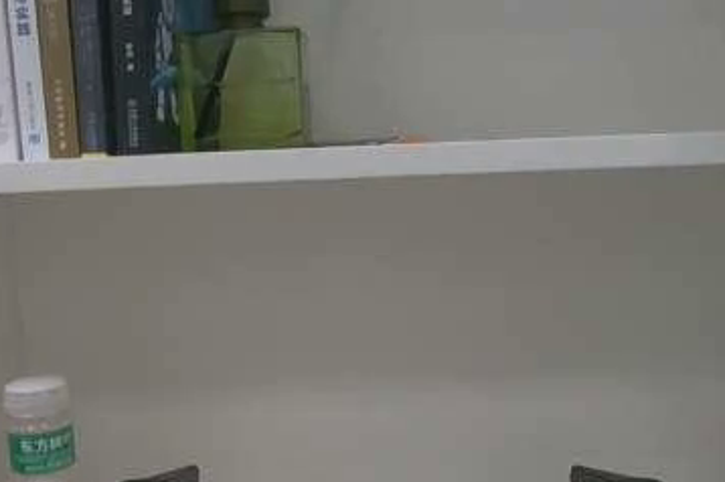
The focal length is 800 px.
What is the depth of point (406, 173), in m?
0.459
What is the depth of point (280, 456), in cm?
73.7
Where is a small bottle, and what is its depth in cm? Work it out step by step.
Location: (242, 69)
Opposite edges: (179, 72), (303, 65)
Apparent size = sqrt((303 - 179)^2 + (72 - 65)^2) = 124 px
True size: about 8.8 cm
Depth = focal length * true size / apparent size = 800 * 8.8 / 124 = 56.8 cm
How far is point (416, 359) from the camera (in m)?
0.719
